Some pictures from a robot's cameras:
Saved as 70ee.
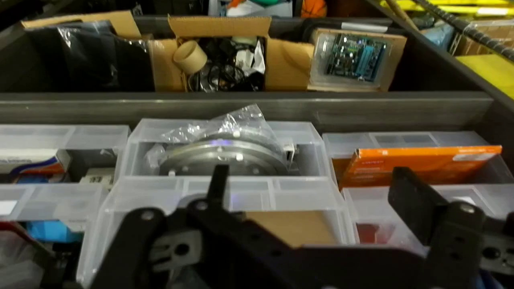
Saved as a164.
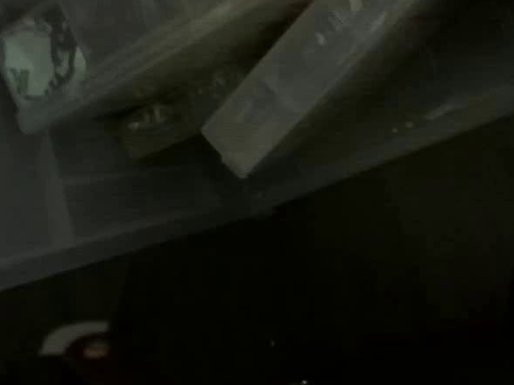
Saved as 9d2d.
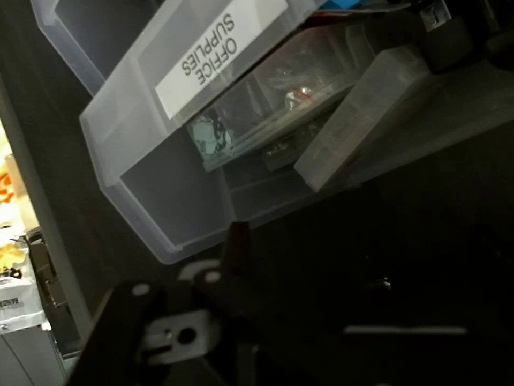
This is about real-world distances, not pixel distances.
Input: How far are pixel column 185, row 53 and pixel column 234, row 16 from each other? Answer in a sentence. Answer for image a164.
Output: I get 2.6 cm.
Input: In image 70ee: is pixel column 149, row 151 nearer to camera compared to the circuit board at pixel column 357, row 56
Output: yes
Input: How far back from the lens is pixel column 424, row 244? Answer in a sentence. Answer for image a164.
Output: The camera is 40.9 cm from pixel column 424, row 244.
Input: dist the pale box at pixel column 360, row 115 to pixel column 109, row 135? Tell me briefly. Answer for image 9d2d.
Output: ~15.1 cm
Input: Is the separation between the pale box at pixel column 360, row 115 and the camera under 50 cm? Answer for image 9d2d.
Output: yes
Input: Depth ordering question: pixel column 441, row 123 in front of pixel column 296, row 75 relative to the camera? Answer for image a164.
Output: no
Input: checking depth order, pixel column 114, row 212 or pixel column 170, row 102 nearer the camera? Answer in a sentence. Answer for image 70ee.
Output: The nearer one is pixel column 114, row 212.
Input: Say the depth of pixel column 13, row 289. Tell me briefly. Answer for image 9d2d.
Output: Maybe 180.4 cm.
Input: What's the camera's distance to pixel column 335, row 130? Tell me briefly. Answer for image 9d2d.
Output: Somewhere near 23.2 cm.
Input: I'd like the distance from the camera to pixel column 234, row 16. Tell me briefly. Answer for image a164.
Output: 19.4 cm or so.
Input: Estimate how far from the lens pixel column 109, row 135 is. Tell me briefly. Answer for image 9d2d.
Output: About 24.5 cm from the camera.
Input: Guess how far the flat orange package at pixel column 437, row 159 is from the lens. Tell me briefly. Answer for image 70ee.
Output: 45.0 cm or so.
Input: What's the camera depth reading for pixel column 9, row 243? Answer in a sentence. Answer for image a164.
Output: Pixel column 9, row 243 sits about 22.9 cm away.
